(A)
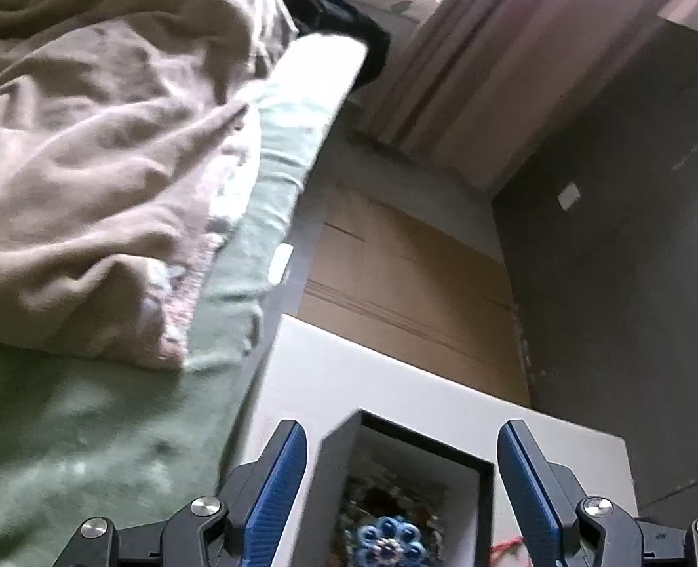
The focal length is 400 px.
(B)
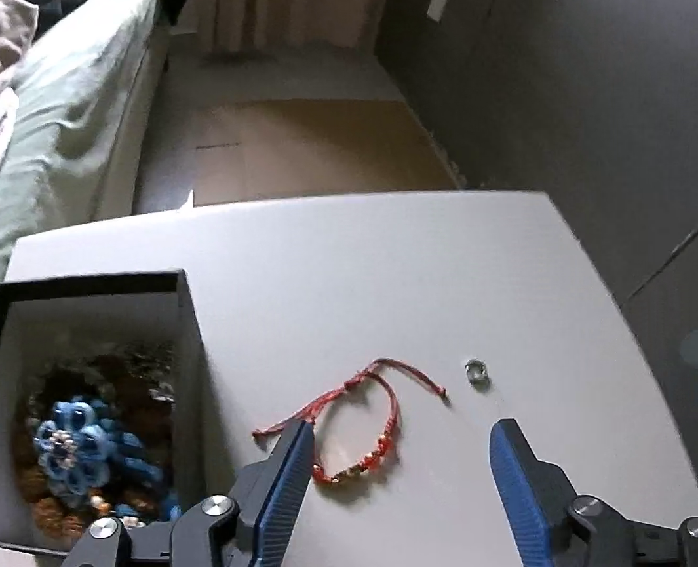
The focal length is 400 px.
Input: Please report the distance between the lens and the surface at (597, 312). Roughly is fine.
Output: around 26cm
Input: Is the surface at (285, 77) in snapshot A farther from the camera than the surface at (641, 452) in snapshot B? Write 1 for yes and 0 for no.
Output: 1
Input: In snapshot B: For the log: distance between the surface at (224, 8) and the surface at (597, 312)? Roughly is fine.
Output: around 146cm
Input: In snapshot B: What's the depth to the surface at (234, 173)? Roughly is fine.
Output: around 95cm
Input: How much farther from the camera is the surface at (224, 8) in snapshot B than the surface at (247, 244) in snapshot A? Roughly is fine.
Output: 77cm
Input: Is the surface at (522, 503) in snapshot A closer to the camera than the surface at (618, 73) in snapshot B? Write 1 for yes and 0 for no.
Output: 1
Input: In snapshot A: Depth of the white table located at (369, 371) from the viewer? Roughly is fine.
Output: around 31cm
